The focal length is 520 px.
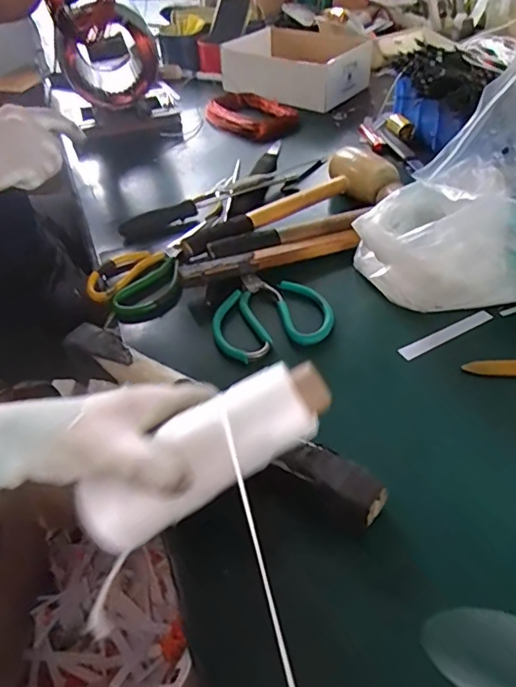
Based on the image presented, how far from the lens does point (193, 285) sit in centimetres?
56.9

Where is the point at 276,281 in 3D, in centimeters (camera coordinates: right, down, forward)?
(2.1, -6.9, 57.9)

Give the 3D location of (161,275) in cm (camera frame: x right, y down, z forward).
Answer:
(-11.2, -7.8, 60.4)

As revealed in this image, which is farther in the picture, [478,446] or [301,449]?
[478,446]

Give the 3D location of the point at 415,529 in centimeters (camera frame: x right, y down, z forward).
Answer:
(11.5, 13.6, 38.1)

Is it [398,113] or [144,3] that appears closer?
[398,113]

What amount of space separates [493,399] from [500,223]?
177 millimetres

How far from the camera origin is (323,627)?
1.180 ft

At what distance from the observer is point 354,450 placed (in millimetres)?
441

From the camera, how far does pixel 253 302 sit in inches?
22.01

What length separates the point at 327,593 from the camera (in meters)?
0.368

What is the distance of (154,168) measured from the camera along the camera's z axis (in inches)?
33.91

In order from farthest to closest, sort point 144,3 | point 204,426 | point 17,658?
point 144,3 → point 17,658 → point 204,426

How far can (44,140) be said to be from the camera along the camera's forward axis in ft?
1.973

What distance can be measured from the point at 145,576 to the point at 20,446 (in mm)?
609

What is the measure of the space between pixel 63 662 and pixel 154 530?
2.007ft

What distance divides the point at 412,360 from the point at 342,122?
567 mm

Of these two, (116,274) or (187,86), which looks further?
(187,86)

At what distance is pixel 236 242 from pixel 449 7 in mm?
798

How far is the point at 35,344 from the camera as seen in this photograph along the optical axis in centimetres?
94.7

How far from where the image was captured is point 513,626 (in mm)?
271

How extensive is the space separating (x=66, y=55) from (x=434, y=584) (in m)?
0.820

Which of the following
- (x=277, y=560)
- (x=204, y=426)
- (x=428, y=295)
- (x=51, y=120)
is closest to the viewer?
(x=204, y=426)
